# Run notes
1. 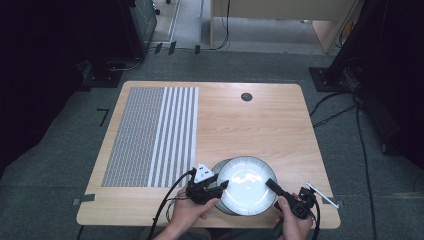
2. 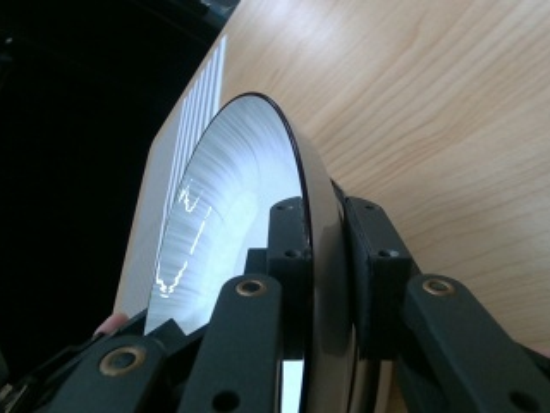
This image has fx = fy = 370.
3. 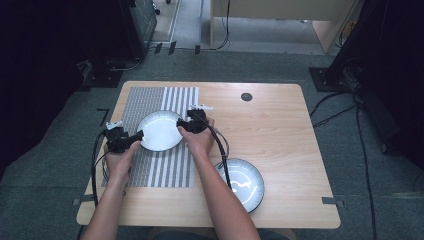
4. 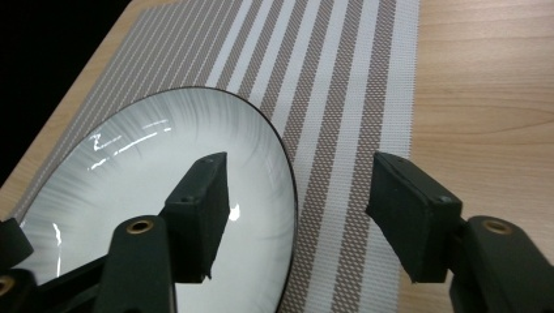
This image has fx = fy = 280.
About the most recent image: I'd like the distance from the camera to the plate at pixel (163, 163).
About 197 millimeters
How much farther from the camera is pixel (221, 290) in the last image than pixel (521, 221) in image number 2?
21 millimeters
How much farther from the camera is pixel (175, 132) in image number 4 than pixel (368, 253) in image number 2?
117 millimeters
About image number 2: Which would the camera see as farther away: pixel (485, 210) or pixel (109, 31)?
Pixel (109, 31)
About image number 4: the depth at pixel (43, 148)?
About 273 millimeters
